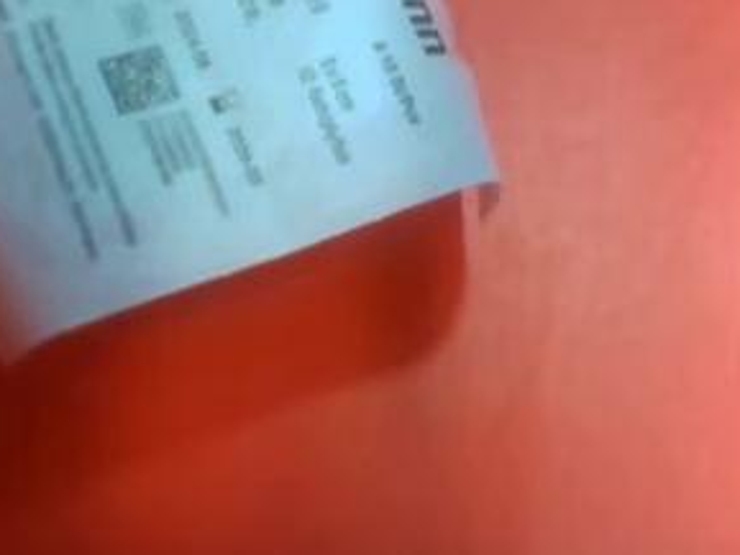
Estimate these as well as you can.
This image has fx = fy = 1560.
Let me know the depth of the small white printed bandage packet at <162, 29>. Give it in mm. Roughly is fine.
Approximately 192 millimeters.
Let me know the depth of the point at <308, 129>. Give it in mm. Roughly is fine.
Close to 189 millimeters.
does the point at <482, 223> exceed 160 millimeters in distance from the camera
Yes.
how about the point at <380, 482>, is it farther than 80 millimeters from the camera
Yes.
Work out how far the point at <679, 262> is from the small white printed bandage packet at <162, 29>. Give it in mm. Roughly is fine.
Estimated: 78 millimeters.
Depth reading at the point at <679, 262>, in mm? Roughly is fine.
Roughly 217 millimeters.
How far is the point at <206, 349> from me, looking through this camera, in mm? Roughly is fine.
Roughly 206 millimeters from the viewpoint.
